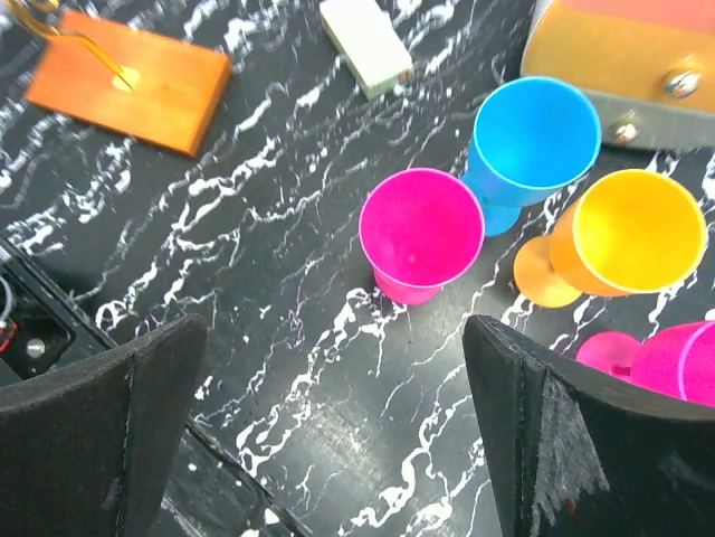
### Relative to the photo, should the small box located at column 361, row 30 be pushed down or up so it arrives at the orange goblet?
Down

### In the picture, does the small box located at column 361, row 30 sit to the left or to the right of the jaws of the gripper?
Right

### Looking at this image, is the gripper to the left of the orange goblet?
Yes

